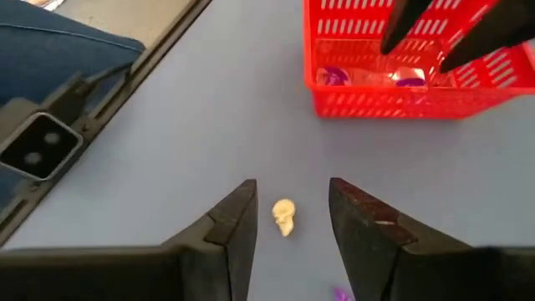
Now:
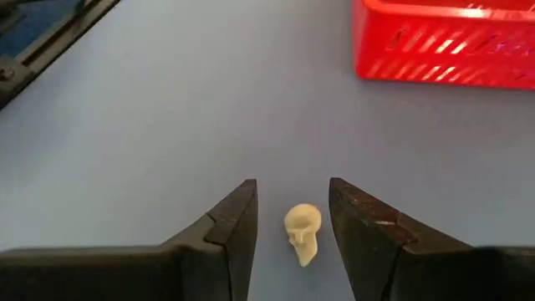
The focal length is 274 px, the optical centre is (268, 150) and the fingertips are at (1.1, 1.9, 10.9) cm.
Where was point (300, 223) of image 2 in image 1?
[282, 211]
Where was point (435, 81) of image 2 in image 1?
[367, 116]
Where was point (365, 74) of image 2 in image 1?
[321, 114]
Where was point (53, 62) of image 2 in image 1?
[114, 115]
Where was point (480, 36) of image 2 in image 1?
[383, 97]
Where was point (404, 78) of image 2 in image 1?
[346, 115]
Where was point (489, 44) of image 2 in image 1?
[395, 100]
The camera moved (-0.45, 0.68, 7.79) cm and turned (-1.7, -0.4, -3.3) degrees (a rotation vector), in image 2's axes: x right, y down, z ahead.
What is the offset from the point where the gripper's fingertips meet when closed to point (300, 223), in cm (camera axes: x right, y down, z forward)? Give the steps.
In image 1: (282, 211)
Lens distortion: small
Without the rotation = (282, 211) rotated by (1.7, 0.4, 3.3) degrees = (281, 203)
Shift in y = 203 - 223 = -20 px
Pixels from centre = 203 - 150 = 53 px
Depth = (focal length * move down - pixels from centre * move ahead) / shift = (274 * 0.68 - 53 * 7.79) / (-20) = (186.32 - 412.87) / (-20) = -226.55 / (-20) = 11.3 cm
Right of the camera = (x - centre x) * depth / focal length = (300 - 268) * 11.3 / 274 = 1.3 cm
Down from the camera = (y - centre y) * depth / focal length = (223 - 150) * 11.3 / 274 = 3.0 cm
From the fingertips = (right, down, depth) - fingertips = (1.3, 3.0, 11.3) - (1.1, 1.9, 10.9) = (0.2, 1.1, 0.4) cm
Between the fingers? maybe
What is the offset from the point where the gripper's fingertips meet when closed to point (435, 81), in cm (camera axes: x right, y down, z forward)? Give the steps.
In image 1: (367, 116)
Lens distortion: small
Without the rotation = (367, 116) rotated by (1.7, 0.4, 3.3) degrees = (372, 113)
Shift in x = 372 - 435 = -63 px
Pixels from centre = 372 - 268 = 104 px
Depth = (focal length * move right - pixels from centre * move ahead) / shift = (274 * (-0.45) - 104 * 7.79) / (-63) = (-123.3 - 810.16) / (-63) = -933.46 / (-63) = 14.8 cm
Right of the camera = (x - centre x) * depth / focal length = (435 - 268) * 14.8 / 274 = 9.0 cm
Down from the camera = (y - centre y) * depth / focal length = (81 - 150) * 14.8 / 274 = -3.7 cm
From the fingertips = (right, down, depth) - fingertips = (9.0, -3.7, 14.8) - (1.1, 1.9, 10.9) = (7.9, -5.6, 3.9) cm
Between the fingers? no
